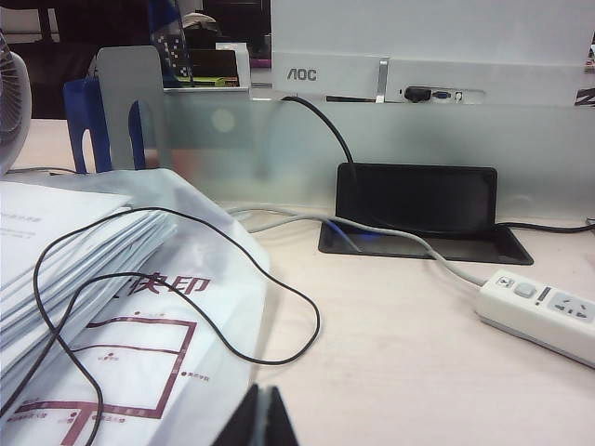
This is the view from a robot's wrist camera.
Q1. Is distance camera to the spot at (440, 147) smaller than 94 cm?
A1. yes

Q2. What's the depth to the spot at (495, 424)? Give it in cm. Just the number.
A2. 30.5

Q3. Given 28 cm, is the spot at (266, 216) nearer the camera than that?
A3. no

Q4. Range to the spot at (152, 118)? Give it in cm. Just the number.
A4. 60.5

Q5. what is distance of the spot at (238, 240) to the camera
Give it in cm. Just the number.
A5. 46.6

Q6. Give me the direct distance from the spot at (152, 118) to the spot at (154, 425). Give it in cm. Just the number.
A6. 44.9

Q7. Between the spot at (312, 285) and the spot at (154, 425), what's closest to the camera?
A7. spot at (154, 425)

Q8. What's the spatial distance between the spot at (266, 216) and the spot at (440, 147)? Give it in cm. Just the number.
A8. 27.4

